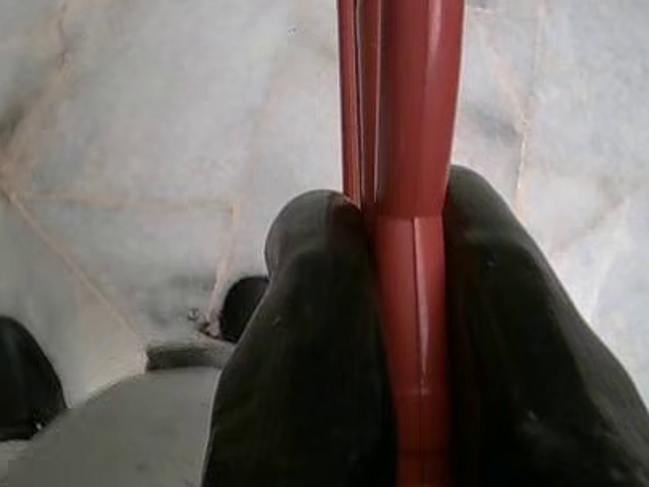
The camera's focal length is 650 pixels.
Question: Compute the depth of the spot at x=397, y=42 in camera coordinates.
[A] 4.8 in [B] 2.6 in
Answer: B

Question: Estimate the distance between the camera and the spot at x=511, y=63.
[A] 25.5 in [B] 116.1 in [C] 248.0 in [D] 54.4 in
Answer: A

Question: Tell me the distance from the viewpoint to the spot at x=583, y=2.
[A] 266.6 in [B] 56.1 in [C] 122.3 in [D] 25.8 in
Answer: D

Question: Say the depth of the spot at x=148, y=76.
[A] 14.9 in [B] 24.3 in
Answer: B

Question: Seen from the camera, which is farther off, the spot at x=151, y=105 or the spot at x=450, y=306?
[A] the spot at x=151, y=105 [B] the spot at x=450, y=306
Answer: A

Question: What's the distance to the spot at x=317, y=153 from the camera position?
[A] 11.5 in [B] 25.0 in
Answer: B

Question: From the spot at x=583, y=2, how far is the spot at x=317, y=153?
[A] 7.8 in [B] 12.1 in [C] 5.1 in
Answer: B

